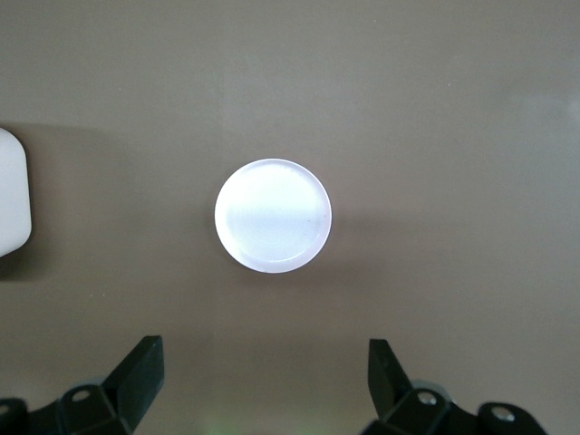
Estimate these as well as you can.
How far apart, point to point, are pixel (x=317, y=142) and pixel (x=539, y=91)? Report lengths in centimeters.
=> Roughly 36 cm in a straight line.
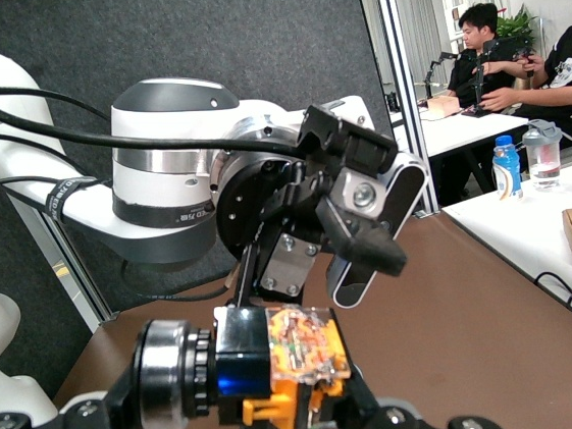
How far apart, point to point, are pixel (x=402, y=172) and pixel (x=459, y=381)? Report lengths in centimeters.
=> Roughly 61 cm in a straight line.
